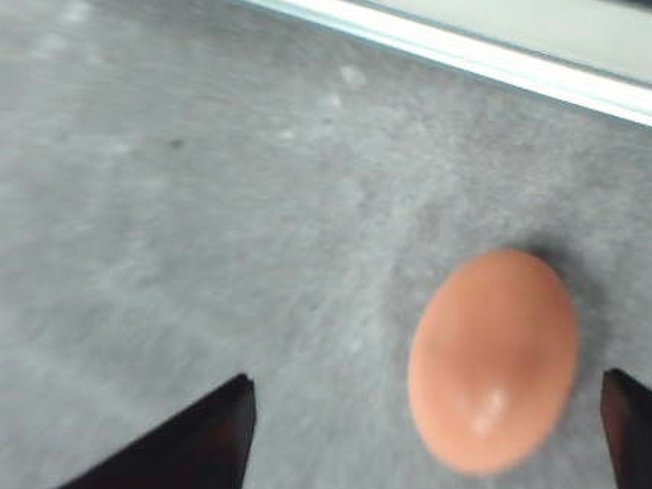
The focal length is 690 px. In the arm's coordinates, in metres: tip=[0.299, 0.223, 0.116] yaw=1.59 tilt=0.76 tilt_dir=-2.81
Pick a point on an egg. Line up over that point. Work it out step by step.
Egg: at (492, 359)
Going straight down, the gripper lands at: (486, 417)
Offset right in the picture ≈ 0.002 m
Offset up in the picture ≈ 0.014 m
Picture right, in the arm's axes = (cos(yaw), sin(yaw)) = (cos(1.59), sin(1.59)) = (-0.019, 1.000)
Picture up, in the arm's axes = (-sin(yaw), cos(yaw)) = (-1.000, -0.019)
Move = offset right · picture right + offset up · picture up = 0.002 · (-0.019, 1.000) + 0.014 · (-1.000, -0.019) = (-0.014, 0.002) m
New position = tip + move = (0.299, 0.223) + (-0.014, 0.002) = (0.285, 0.225) m
Distance to move = √((-0.014)² + 0.002²) = 0.014 m
Already lined up (within 0.02 m)? 0.014 < 0.02, so yes
